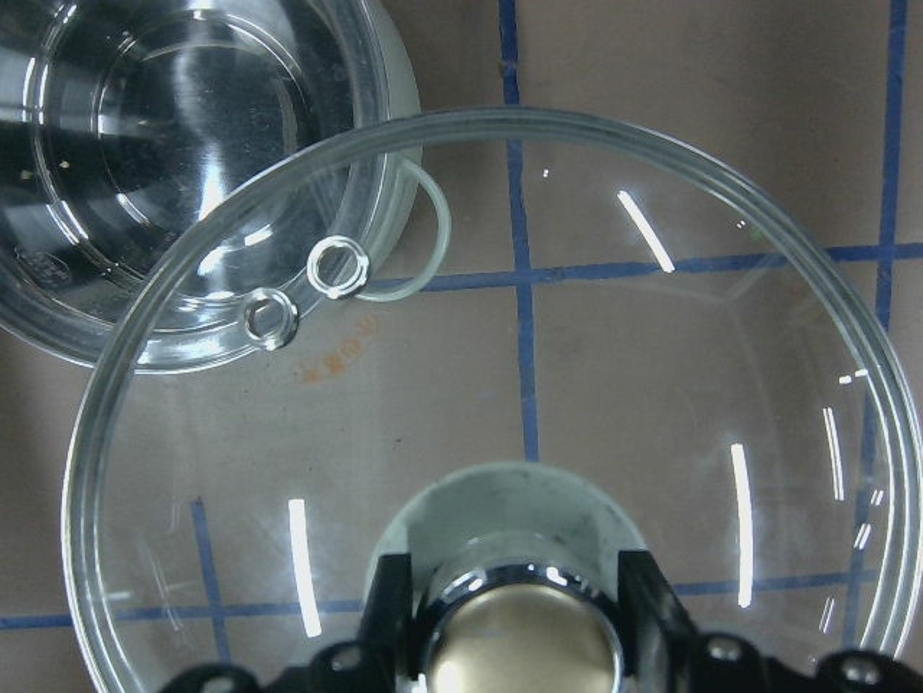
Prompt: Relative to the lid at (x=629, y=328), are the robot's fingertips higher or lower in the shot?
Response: lower

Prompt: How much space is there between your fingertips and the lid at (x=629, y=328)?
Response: ~31.6 cm

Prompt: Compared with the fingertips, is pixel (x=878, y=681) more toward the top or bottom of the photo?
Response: bottom

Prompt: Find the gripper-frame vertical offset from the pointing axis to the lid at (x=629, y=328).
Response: up: 3.7 cm

